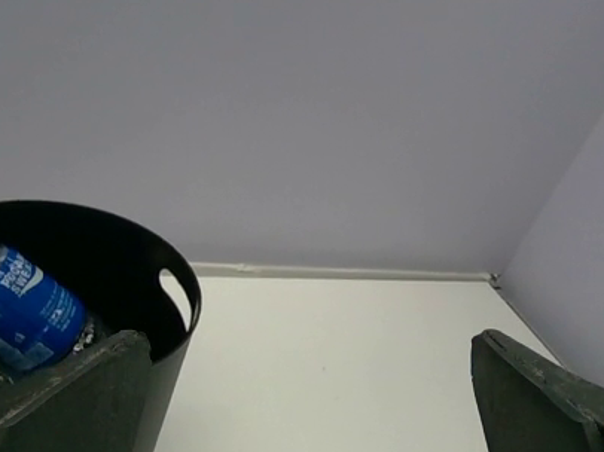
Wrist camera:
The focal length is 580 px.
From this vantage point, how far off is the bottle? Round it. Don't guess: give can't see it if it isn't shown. Approx. 0.38 m.
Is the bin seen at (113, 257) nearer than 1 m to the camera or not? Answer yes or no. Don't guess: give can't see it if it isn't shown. Yes.
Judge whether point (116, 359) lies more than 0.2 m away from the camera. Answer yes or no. No.
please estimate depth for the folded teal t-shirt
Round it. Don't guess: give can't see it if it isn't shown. can't see it
